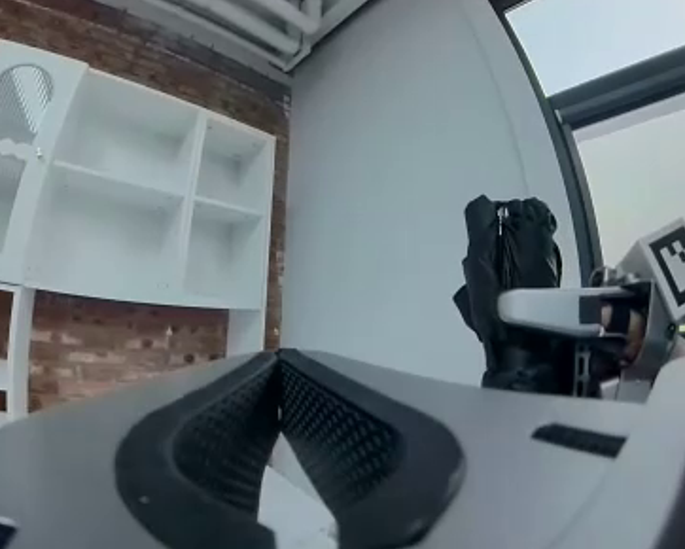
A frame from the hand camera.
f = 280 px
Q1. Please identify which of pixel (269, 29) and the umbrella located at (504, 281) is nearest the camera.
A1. The umbrella located at (504, 281).

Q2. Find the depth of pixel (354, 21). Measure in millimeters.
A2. 1139 mm.

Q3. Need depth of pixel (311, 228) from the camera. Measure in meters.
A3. 1.287 m.

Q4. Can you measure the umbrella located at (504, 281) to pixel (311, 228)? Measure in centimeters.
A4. 111.5 cm.

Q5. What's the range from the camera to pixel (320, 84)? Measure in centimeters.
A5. 129.4 cm.

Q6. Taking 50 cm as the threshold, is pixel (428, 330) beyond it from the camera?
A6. Yes.

